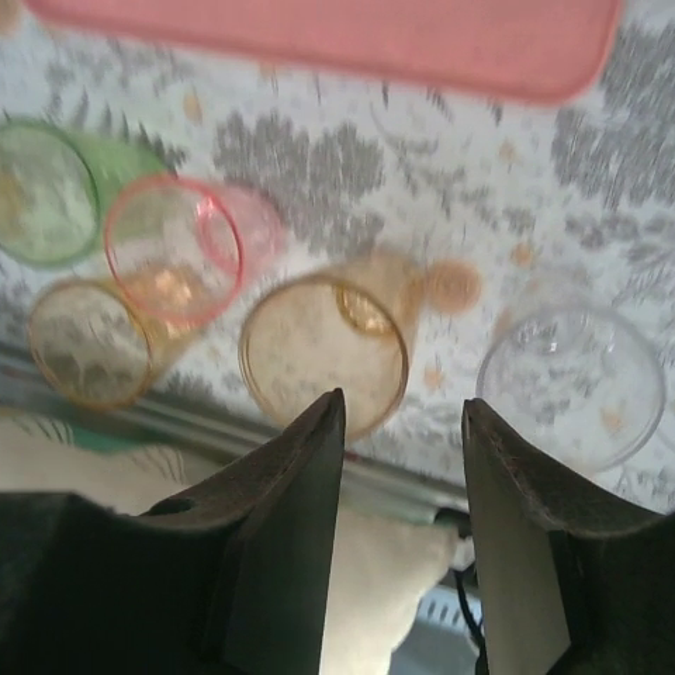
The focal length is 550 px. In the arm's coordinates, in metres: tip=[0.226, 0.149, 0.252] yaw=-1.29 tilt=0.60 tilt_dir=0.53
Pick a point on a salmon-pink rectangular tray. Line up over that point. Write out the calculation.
Salmon-pink rectangular tray: at (526, 49)
Where the gripper would land: (467, 265)
Gap right in the picture ~ 0.032 m
Gap up in the picture ~ 0.131 m
Picture right, in the arm's axes = (cos(yaw), sin(yaw)) = (cos(-1.29), sin(-1.29)) = (0.277, -0.961)
Picture up, in the arm's axes = (-sin(yaw), cos(yaw)) = (0.961, 0.277)
Move = gap right * picture right + gap up * picture up = 0.032 * (0.277, -0.961) + 0.131 * (0.961, 0.277) = (0.135, 0.006) m
Target = tip + move = (0.226, 0.149) + (0.135, 0.006) = (0.361, 0.155) m
Distance to move = sqrt(0.135**2 + 0.006**2) = 0.135 m
Lined up already (within 0.02 m)? 0.135 >= 0.02, so no
